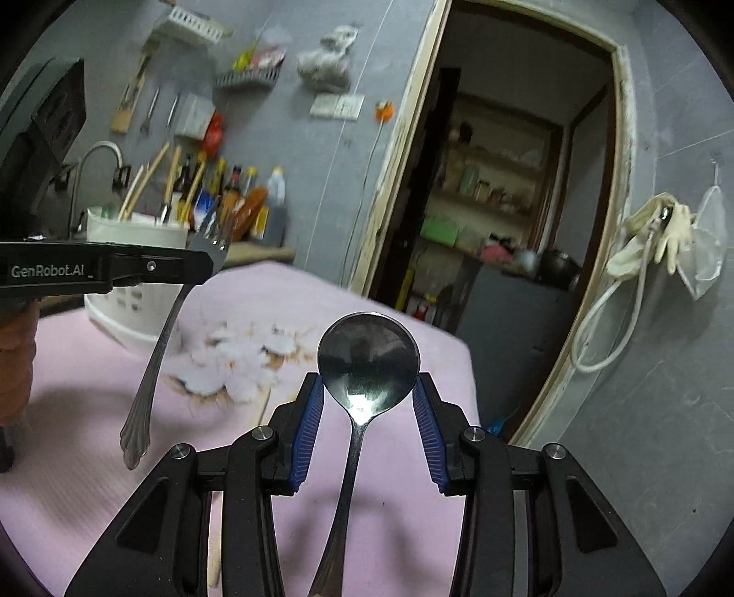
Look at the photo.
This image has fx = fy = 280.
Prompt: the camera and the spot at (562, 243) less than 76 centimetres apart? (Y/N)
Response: N

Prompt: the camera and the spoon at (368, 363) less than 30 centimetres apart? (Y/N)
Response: Y

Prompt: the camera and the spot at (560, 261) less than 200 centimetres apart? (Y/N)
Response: Y

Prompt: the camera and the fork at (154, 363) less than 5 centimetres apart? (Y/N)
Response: N

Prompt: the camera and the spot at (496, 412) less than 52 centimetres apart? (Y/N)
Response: N

